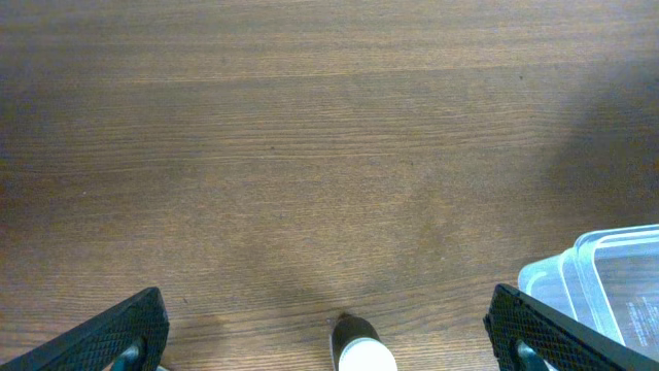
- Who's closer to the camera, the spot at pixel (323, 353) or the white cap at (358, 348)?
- The white cap at (358, 348).
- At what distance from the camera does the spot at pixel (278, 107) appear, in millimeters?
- Approximately 366 mm.
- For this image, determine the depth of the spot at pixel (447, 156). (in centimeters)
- Approximately 34.8 cm.
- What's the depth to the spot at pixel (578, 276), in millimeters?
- Approximately 219 mm.
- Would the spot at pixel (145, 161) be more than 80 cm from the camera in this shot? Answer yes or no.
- No.
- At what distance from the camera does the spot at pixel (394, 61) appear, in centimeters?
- Approximately 39.3 cm.
